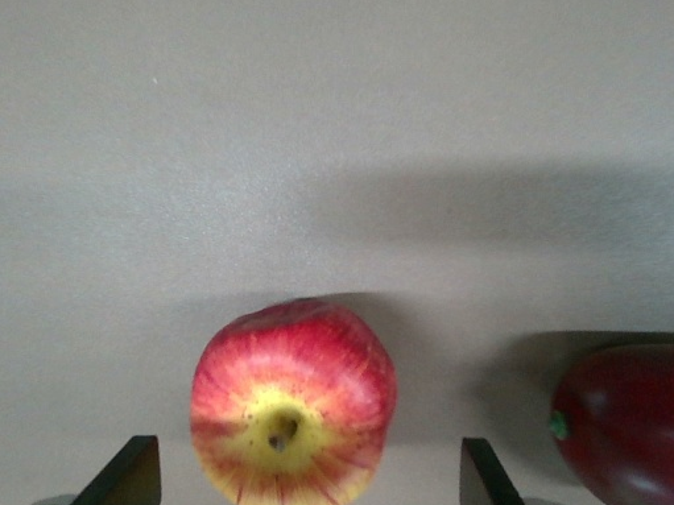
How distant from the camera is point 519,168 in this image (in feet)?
0.645

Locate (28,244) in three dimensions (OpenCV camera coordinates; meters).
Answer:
(-0.134, -0.003, 0.222)

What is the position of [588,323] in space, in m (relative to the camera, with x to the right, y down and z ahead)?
(0.099, 0.028, 0.198)

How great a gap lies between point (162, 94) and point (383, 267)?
0.373ft

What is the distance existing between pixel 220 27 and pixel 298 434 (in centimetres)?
15.8

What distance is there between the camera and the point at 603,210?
194 mm

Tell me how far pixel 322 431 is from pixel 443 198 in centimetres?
10.1

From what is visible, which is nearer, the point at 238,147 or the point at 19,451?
the point at 238,147

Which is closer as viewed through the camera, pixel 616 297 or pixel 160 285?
pixel 616 297

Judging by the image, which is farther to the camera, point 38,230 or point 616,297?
point 38,230

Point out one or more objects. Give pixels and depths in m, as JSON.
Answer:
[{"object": "apple", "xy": [290, 405], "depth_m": 0.153}]

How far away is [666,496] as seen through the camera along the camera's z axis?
15.3 centimetres

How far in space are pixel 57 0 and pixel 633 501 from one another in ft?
0.929

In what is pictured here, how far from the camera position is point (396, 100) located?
20.0cm

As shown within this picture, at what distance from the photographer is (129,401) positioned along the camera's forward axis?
0.224 metres

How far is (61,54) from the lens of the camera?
214mm

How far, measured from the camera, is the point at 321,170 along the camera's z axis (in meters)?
0.205

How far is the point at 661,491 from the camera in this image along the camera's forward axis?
6.04 inches
